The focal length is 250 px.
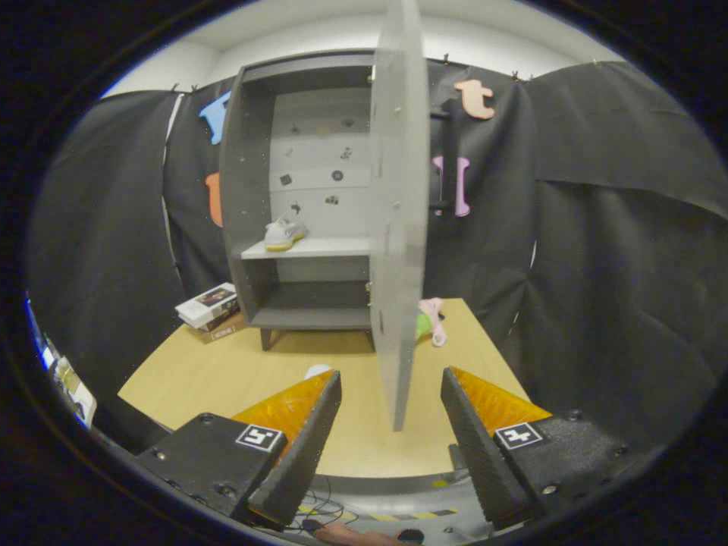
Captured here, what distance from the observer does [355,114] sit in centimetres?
65.1

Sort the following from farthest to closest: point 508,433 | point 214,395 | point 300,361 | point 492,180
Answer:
1. point 492,180
2. point 300,361
3. point 214,395
4. point 508,433

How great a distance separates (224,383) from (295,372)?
20.3cm

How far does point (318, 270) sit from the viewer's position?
2.891 feet

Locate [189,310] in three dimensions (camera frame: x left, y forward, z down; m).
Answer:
(0.587, 0.672, 0.133)

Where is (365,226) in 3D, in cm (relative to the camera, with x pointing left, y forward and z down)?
(-0.5, 77.8, -17.0)

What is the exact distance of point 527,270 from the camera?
928mm

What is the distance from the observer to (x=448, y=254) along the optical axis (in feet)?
3.084

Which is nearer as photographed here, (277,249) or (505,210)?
(277,249)

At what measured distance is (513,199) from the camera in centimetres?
83.9

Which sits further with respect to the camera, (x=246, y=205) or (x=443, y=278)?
(x=443, y=278)

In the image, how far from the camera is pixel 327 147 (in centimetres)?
68.8

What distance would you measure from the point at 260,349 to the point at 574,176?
1392 millimetres

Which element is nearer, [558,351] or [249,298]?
[249,298]

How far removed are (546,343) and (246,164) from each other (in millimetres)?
1376

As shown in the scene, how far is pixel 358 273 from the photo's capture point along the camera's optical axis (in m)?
0.889

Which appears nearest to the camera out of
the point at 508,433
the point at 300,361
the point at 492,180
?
the point at 508,433

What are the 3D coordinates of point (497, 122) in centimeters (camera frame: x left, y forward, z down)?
(-52.2, 72.1, -71.8)

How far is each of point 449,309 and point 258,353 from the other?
74.8cm

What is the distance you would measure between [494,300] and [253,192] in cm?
104.4

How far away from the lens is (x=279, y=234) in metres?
0.542

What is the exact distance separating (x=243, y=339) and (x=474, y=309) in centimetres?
94.6

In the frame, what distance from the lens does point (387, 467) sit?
0.986 ft
